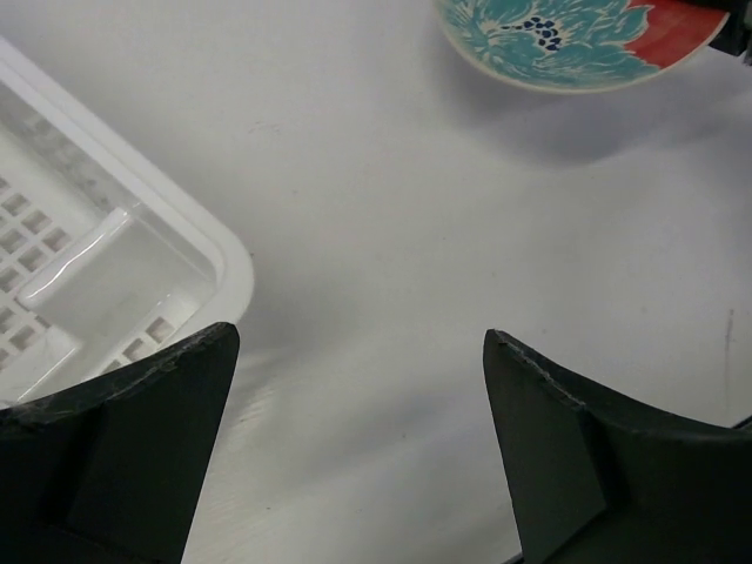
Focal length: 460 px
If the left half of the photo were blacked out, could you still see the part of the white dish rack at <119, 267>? No
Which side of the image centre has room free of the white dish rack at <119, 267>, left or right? Right
